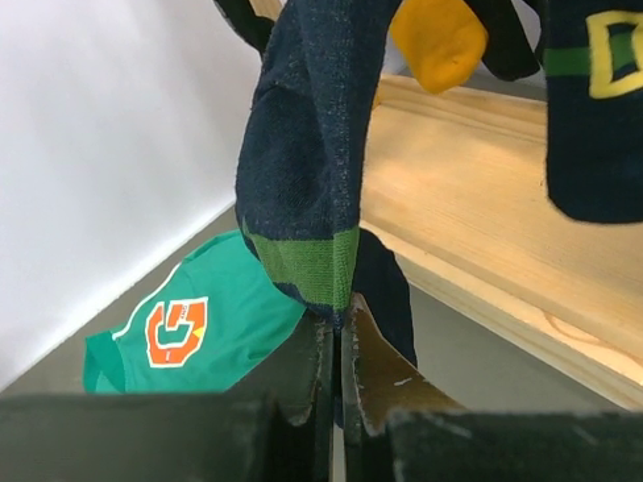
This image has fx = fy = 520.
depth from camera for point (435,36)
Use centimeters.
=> 50.2 centimeters.
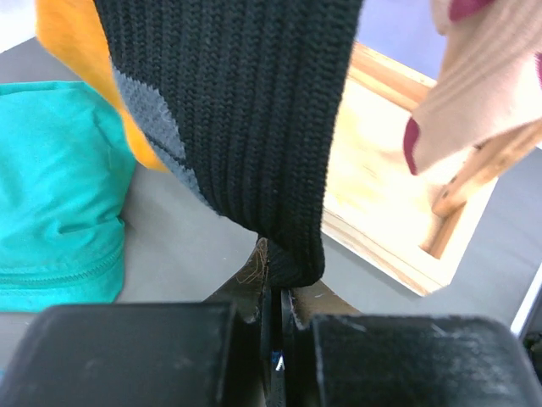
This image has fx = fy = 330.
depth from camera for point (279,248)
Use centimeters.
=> 8.5 centimeters.
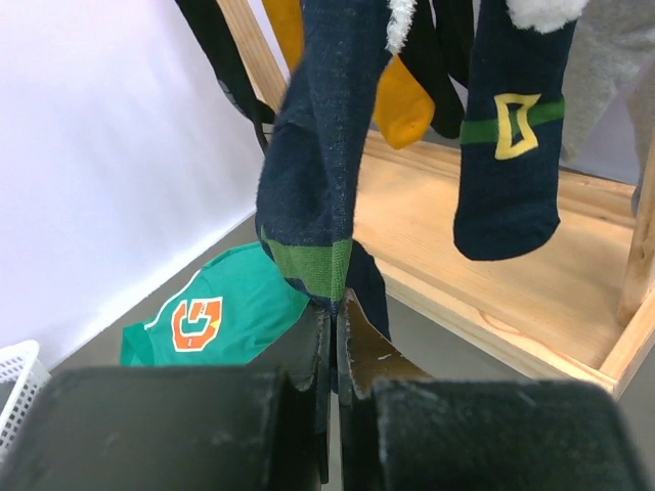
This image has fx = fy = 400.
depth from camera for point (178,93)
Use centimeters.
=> 65.4 centimeters.
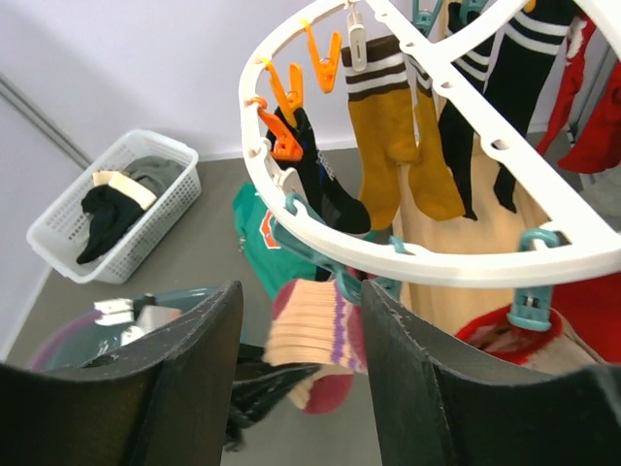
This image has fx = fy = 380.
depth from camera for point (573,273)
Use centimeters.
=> 15.3 centimeters.
